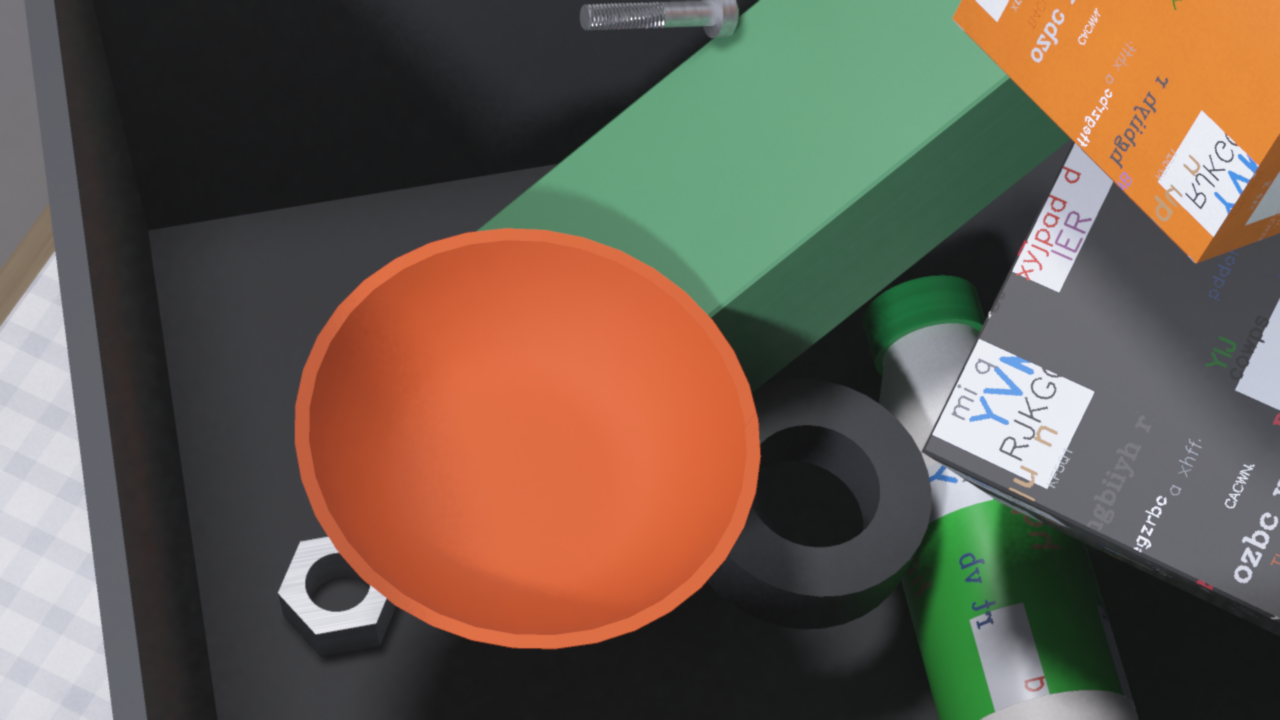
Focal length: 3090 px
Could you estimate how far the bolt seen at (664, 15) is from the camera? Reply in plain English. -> About 27.6 inches from the camera.
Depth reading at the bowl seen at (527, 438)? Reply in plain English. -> About 27.0 inches from the camera.
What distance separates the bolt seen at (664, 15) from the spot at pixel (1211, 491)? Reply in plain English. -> Roughly 6.6 inches in a straight line.
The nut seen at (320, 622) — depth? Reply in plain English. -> Around 29.7 inches.
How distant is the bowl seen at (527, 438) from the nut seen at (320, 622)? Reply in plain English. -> 3.9 inches
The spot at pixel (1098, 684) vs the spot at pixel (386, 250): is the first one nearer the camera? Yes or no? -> Yes.
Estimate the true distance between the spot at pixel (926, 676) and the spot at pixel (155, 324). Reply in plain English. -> It comes to 8.4 inches.
